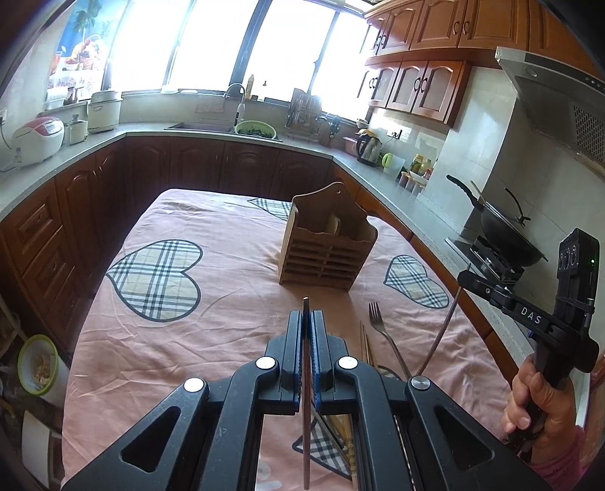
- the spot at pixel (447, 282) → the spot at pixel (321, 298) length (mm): 464
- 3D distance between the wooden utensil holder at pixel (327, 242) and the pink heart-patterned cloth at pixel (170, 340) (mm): 288
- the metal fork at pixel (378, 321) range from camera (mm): 420
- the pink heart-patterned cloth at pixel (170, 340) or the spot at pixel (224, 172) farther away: spot at pixel (224, 172)
